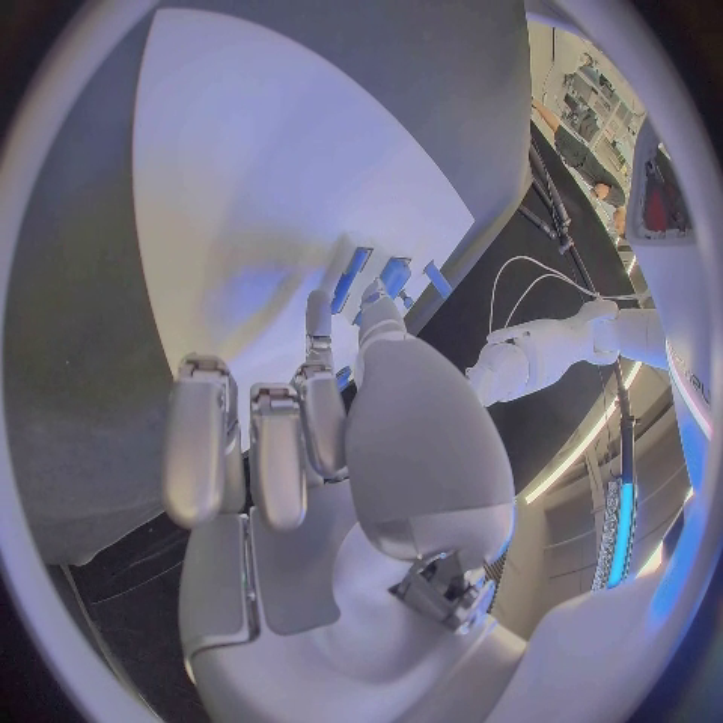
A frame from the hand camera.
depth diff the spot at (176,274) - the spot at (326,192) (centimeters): -2.7
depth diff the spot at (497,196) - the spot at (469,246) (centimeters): -10.6
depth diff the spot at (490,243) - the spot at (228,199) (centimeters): 47.0
